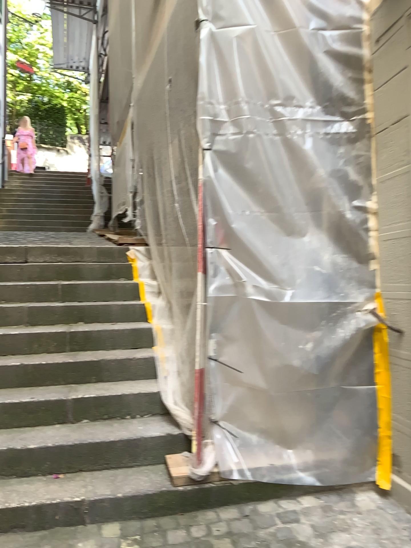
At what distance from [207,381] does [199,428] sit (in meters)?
0.25

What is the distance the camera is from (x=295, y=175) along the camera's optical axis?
2.49 m

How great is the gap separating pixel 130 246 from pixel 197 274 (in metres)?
2.30

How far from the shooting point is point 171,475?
232 cm

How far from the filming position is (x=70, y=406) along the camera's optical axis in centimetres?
276

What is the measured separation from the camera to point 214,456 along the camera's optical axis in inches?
91.3

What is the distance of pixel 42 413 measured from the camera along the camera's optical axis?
8.87 feet

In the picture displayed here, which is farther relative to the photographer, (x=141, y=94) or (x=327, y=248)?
(x=141, y=94)

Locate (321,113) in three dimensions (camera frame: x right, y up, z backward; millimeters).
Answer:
(621, 861, -2484)

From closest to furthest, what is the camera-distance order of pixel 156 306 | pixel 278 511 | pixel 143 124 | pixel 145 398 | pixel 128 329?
1. pixel 278 511
2. pixel 145 398
3. pixel 128 329
4. pixel 156 306
5. pixel 143 124

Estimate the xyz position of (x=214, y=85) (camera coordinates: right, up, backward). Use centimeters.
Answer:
(4, 102, -250)

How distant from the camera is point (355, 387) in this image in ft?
7.89

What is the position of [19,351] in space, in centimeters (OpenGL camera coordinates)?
(-130, -55, -318)

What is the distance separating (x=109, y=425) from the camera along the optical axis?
2643mm

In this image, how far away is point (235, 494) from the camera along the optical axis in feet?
7.55

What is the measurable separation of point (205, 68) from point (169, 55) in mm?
795

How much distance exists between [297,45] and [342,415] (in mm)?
1988

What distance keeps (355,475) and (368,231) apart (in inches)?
49.9

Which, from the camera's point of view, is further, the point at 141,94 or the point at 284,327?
the point at 141,94

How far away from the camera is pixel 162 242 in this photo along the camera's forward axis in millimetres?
3592

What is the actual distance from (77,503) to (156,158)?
258cm

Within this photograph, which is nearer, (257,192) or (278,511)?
(278,511)

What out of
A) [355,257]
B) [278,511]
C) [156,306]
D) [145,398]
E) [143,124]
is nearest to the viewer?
[278,511]
